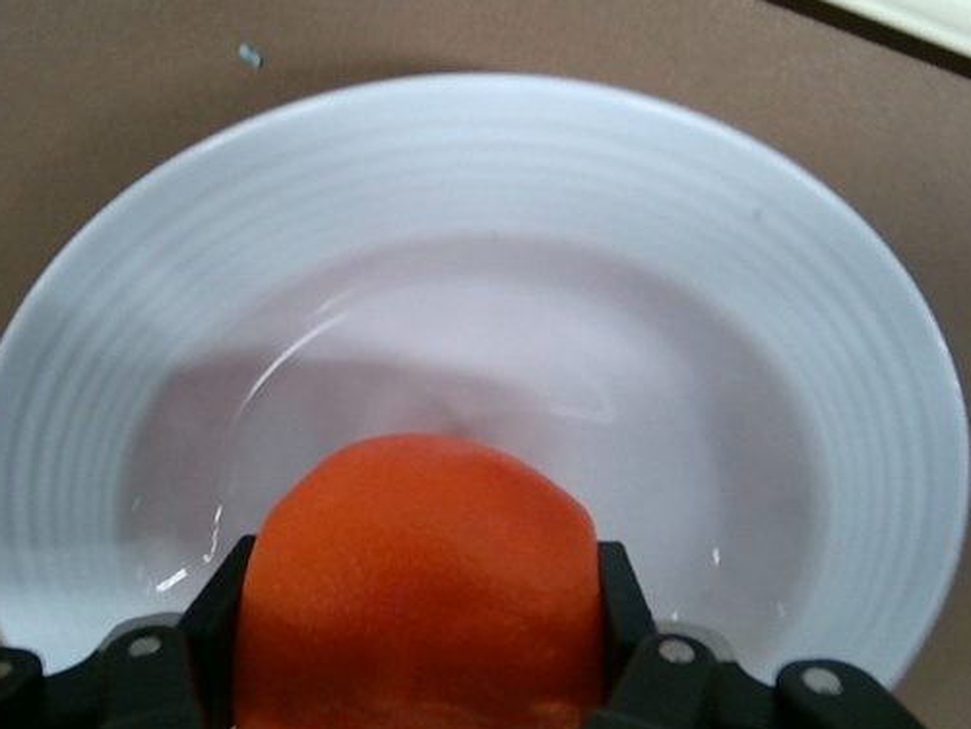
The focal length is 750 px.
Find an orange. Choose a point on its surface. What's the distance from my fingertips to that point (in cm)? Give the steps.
Where the fingertips would meet: pixel (431, 598), depth ~ 16.4 cm
Orange: pixel (419, 631), depth ~ 11.7 cm
Ahead = object depth - fingertip depth = 11.7 - 16.4 = -4.7 cm
Right of the fingertips ~ 0.1 cm
Down from the fingertips ~ -1.3 cm
Straight-line distance = sqrt(ahead**2 + right**2 + down**2) = sqrt((-4.7)**2 + 0.1**2 + (-1.3)**2) = 4.9 cm
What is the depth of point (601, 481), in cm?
18.4
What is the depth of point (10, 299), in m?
0.170
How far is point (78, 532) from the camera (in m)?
0.165
